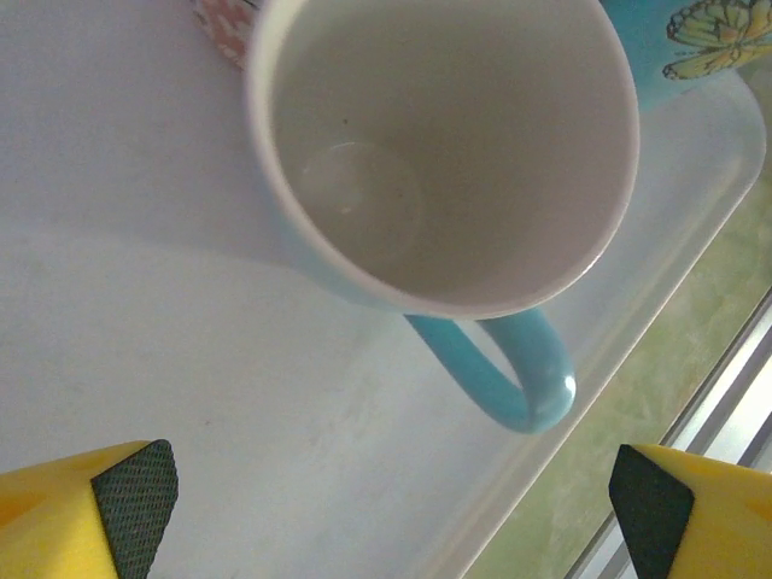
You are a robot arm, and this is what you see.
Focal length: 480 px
### If this photo were rotated a quarter turn clockwise, would the pink ghost cup at (226, 21) end up above or below the light-blue cup at (449, 156)?
A. above B. below
A

### Pulling a string tight with the pink ghost cup at (226, 21) as the anchor and the light-blue cup at (449, 156) as the far end, which way does it stretch in the image, right or left?
A. left B. right
B

